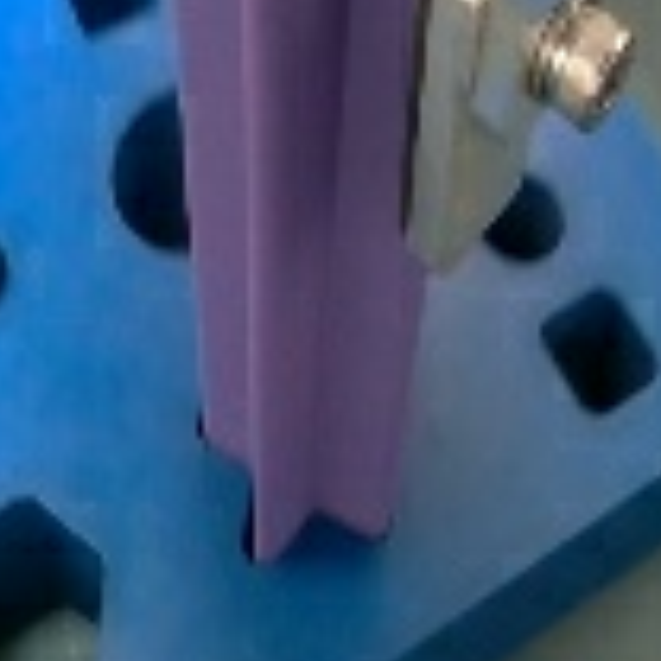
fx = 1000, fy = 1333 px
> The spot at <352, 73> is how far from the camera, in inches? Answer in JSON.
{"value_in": 5.2}
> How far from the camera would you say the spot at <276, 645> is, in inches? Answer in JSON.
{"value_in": 7.9}
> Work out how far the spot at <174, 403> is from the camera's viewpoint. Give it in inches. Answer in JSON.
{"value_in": 8.8}
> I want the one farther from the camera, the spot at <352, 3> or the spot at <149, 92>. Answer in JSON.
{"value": "spot at <149, 92>"}
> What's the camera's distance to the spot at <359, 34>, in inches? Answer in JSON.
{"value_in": 5.1}
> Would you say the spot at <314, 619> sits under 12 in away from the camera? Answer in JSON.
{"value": true}
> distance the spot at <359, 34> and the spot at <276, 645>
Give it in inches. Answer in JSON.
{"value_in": 4.2}
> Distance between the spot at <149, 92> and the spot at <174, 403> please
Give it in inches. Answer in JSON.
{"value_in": 2.8}
